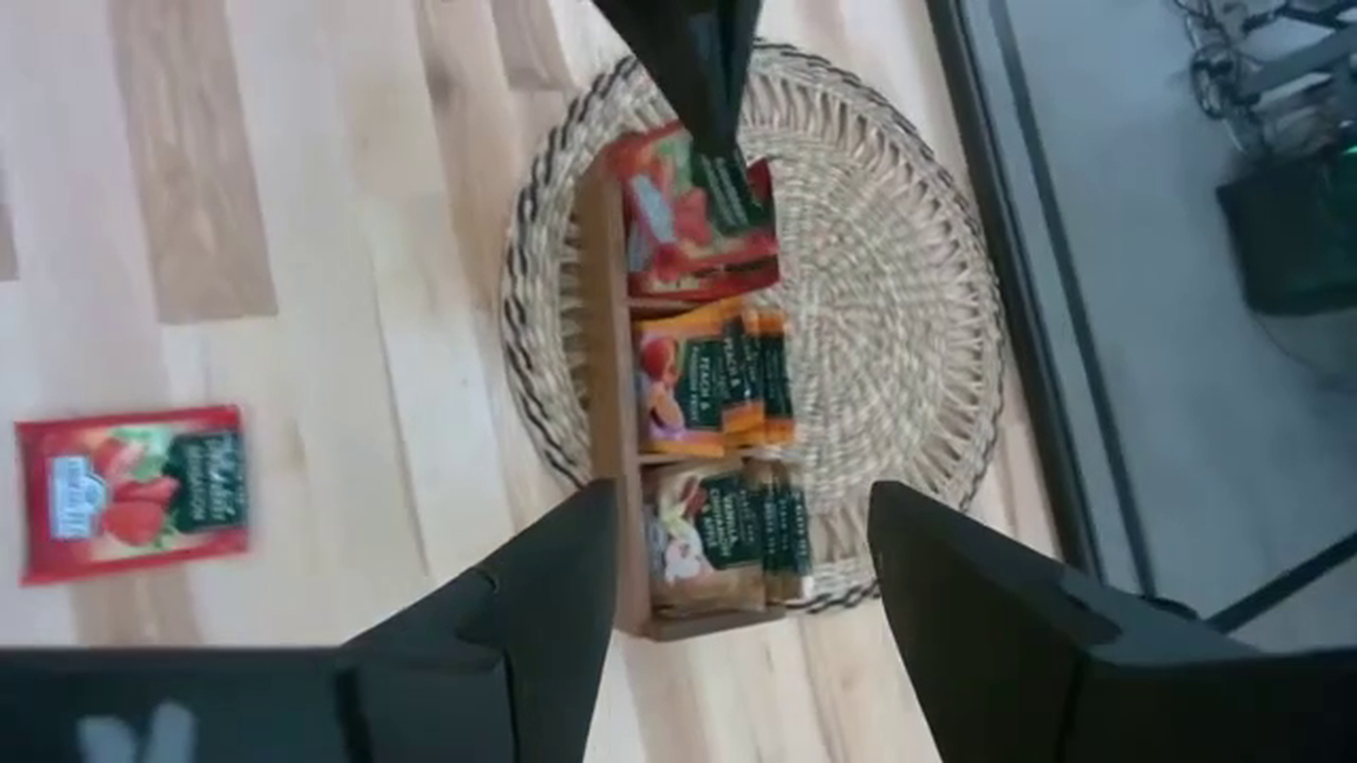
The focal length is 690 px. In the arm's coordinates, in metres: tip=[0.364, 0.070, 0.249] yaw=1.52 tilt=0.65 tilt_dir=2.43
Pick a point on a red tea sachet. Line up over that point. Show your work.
Red tea sachet: pixel (134, 477)
Spot straight below the gripper: (479, 489)
Error right in the image ≈ -0.141 m
Error up in the image ≈ 0.004 m
Image right, in the arm's axes = (cos(yaw), sin(yaw)) = (cos(1.52), sin(1.52)) = (0.051, 0.999)
Image up, in the arm's axes = (-sin(yaw), cos(yaw)) = (-0.999, 0.051)
Move = error right * image right + error up * image up = -0.141 * (0.051, 0.999) + 0.004 * (-0.999, 0.051) = (-0.011, -0.141) m
Target = tip + move = (0.364, 0.070) + (-0.011, -0.141) = (0.353, -0.071) m
Distance to move = sqrt((-0.011)^2 + (-0.141)^2) = 0.141 m
Lined up before moving (within 0.02 m)? 0.141 >= 0.02, so no
